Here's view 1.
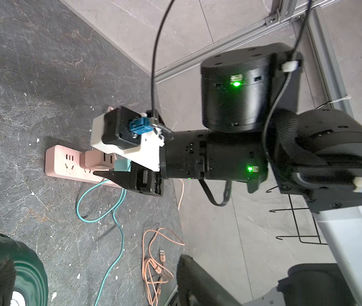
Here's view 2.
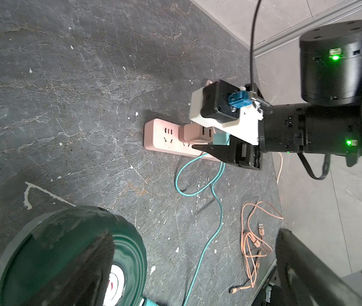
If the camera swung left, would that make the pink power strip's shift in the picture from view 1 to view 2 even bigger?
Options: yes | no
yes
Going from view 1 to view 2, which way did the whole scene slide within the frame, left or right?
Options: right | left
right
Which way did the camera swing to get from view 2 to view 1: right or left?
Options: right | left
right
